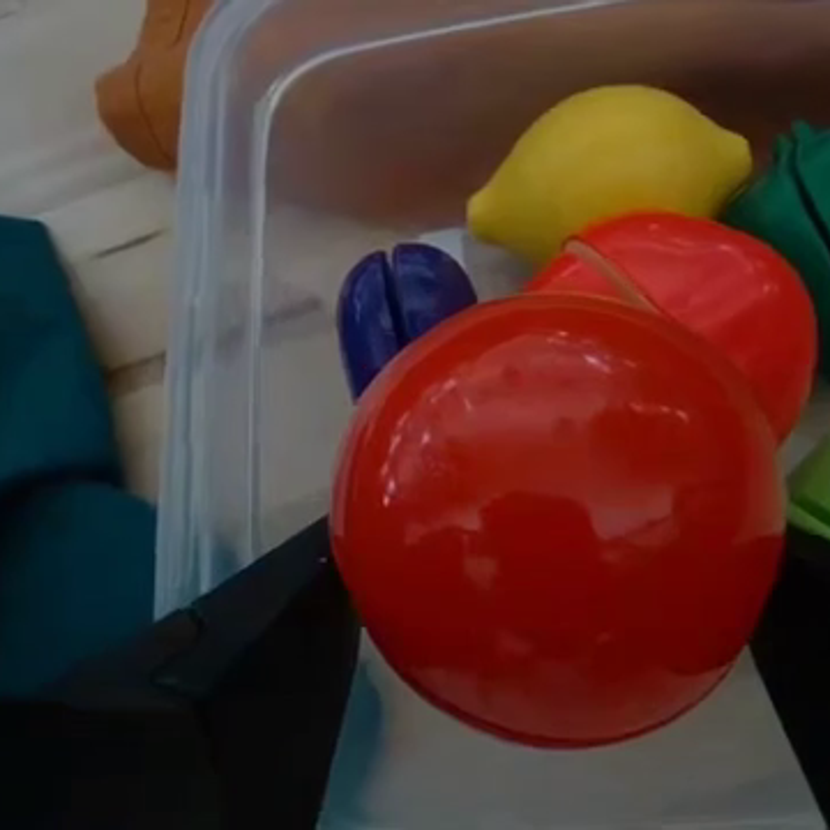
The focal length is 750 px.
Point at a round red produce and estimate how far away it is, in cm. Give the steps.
Position in the image: (434, 579)
Edge pixels: (330, 519), (782, 519)
Size in the image = 782 − 330 = 452 px
Real size ≈ 5.0 cm
Distance = focal length × real size ÷ size in the image = 750 × 5.0 ÷ 452 = 8.3 cm
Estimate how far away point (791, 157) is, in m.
0.148
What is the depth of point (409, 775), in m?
0.163
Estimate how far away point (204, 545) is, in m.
0.114
